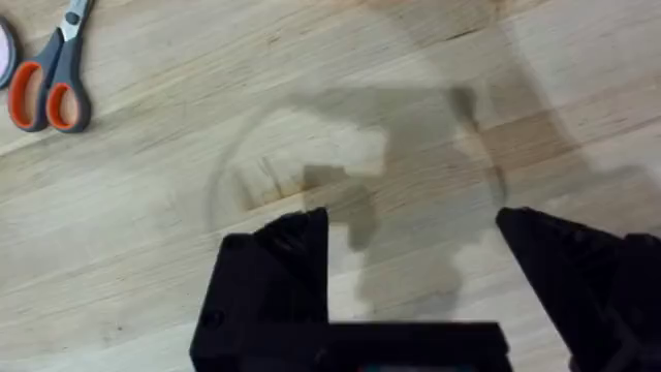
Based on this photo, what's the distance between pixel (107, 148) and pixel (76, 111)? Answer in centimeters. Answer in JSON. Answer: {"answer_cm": 4}
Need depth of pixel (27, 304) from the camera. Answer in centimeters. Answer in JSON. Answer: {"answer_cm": 41}
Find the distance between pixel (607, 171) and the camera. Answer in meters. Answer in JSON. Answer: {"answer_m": 0.35}
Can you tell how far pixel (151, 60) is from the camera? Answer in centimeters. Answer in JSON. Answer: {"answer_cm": 37}
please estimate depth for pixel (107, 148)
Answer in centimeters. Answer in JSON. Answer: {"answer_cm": 38}
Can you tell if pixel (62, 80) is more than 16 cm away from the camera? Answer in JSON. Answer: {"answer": true}
